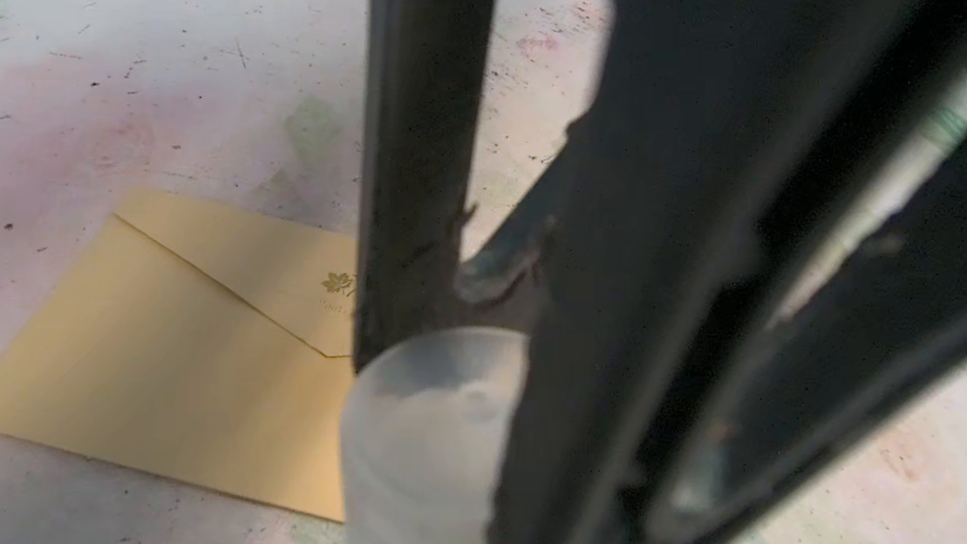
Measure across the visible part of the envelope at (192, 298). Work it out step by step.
Physical size ≈ 11.2 cm
Opposite edges: (148, 471), (217, 203)
Size in pixels = √((217 - 148)² + (471 - 203)²) = 277 px
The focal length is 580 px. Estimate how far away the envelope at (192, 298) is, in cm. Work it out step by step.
Depth = focal length × physical size / size in pixels = 580 × 11.2 / 277 = 23.5 cm
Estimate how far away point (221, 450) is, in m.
0.20
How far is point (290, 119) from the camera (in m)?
0.30
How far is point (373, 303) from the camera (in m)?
0.06
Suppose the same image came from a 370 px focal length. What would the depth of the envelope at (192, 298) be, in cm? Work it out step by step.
Depth = focal length × physical size / size in pixels = 370 × 11.2 / 277 = 15.0 cm
